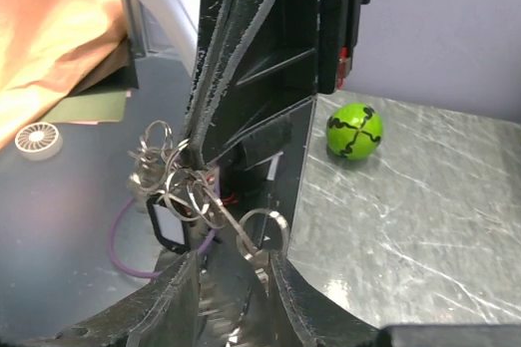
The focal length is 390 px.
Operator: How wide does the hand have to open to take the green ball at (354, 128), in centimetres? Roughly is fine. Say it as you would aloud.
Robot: Eight centimetres
